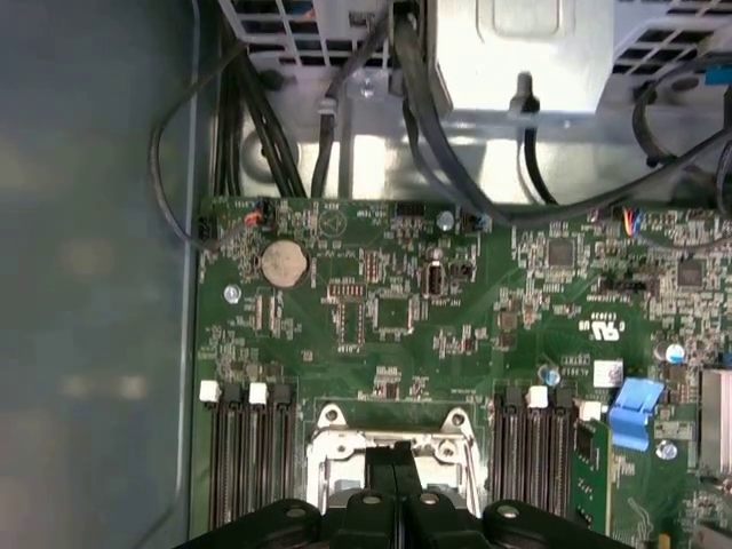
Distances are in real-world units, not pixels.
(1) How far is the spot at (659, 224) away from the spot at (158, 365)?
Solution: 22.2 cm.
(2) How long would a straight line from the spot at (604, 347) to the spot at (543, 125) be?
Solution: 11.5 cm.
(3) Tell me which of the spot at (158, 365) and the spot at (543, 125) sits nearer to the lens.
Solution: The spot at (543, 125).
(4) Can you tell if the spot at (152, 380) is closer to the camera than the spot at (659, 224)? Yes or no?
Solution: Yes.
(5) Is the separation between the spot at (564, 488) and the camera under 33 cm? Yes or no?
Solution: Yes.
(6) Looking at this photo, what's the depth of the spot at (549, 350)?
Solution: 20.0 cm.
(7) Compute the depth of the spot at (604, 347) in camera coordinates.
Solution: 20.0 cm.
